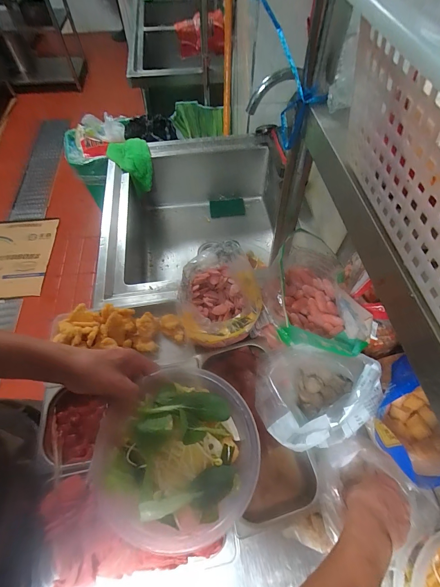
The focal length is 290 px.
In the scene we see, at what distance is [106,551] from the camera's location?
0.45 m

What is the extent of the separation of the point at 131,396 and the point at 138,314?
12.07 inches

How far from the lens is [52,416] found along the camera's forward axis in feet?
1.91

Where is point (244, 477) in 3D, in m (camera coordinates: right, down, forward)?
(0.034, 0.255, 0.403)

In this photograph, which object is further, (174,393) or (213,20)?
(213,20)

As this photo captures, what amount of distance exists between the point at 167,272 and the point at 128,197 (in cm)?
31.5

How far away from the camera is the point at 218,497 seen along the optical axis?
392 mm

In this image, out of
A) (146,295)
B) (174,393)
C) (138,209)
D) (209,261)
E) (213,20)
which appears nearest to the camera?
(174,393)

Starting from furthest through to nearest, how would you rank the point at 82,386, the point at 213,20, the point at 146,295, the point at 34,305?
the point at 34,305
the point at 213,20
the point at 146,295
the point at 82,386

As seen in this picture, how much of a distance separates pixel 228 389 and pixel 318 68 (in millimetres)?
439

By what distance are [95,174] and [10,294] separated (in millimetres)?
860

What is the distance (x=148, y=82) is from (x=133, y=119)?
0.27 metres

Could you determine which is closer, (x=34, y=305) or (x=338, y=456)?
(x=338, y=456)

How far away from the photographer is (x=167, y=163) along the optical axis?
1.10 m

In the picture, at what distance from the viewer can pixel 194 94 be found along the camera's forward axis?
149.5 cm

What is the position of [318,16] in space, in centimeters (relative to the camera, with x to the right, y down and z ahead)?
(10.3, -28.9, 30.3)

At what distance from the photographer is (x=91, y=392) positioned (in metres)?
0.41

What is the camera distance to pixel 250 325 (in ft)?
1.79

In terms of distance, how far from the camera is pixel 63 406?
60.2 cm

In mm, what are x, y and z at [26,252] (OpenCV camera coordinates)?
(-1198, -254, 1797)

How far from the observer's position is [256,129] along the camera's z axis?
3.733 ft

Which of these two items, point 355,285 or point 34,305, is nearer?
point 355,285

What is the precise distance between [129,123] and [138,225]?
20.91 inches
